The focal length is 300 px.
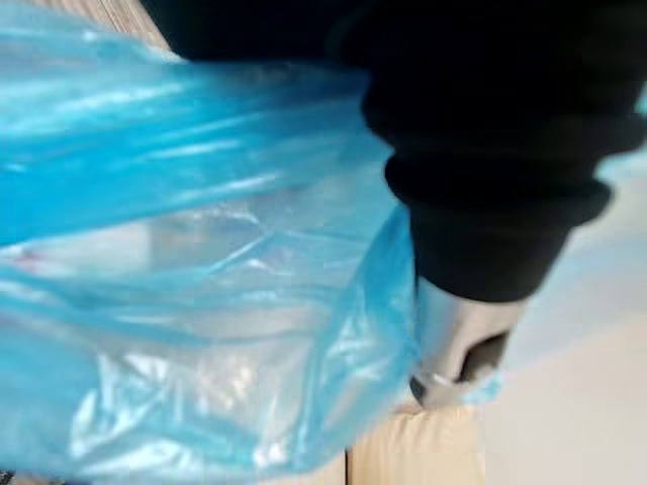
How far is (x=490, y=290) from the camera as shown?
17.9 cm

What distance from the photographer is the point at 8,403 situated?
7.86 inches

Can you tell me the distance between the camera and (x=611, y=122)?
0.12 m

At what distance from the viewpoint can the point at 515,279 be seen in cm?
18.0

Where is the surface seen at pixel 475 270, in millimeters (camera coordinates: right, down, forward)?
(77, 11, 166)

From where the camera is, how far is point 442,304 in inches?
7.45

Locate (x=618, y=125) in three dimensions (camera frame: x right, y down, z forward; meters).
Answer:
(0.109, -0.047, 0.116)

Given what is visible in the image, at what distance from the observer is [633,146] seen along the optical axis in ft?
0.41

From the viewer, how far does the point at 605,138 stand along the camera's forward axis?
119 mm

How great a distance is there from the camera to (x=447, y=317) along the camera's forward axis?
194mm

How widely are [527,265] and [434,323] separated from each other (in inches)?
2.56

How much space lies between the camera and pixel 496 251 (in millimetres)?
155

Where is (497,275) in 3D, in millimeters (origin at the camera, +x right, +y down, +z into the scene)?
(90, 14, 167)
